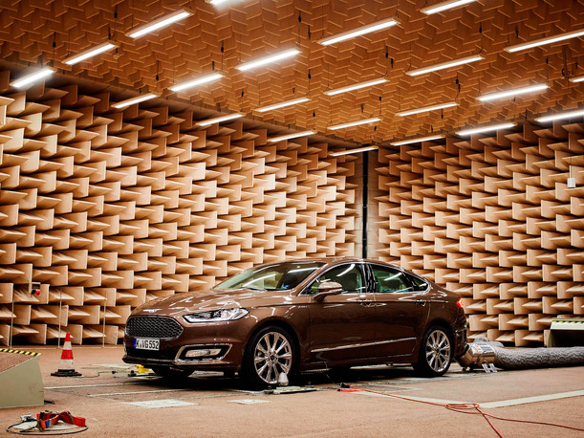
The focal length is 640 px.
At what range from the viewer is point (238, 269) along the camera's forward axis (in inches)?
491

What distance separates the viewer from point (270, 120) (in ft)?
43.6

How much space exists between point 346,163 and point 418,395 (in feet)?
34.6

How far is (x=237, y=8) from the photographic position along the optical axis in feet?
26.7

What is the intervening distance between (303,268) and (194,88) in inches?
240

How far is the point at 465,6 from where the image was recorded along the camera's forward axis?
810 cm

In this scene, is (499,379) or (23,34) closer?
(499,379)

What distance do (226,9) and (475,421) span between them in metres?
6.16

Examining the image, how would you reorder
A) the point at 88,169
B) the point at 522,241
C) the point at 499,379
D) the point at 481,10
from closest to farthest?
the point at 499,379 → the point at 481,10 → the point at 88,169 → the point at 522,241

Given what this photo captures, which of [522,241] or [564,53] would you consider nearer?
[564,53]

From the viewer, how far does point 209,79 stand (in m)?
9.71

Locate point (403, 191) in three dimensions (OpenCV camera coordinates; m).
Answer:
(2.56, -0.62, 14.68)

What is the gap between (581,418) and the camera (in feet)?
12.9

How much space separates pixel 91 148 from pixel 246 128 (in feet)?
11.7

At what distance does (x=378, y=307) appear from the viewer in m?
6.00

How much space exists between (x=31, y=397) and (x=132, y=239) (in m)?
6.82

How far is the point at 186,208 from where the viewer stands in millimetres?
11711

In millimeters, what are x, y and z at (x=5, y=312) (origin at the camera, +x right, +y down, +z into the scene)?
(-4181, 1359, 9450)

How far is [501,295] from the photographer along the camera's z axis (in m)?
12.4

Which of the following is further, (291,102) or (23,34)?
(291,102)

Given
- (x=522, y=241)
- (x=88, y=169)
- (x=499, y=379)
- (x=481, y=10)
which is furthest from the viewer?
(x=522, y=241)

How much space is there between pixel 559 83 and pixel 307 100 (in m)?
4.21

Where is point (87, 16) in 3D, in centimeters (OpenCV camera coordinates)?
(-264, -261, 834)
